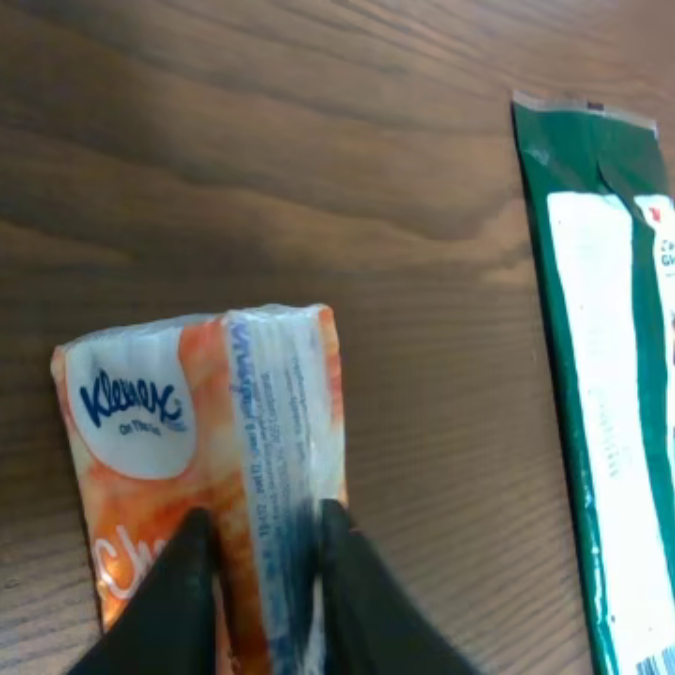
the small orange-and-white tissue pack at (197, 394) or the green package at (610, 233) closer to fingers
The small orange-and-white tissue pack.
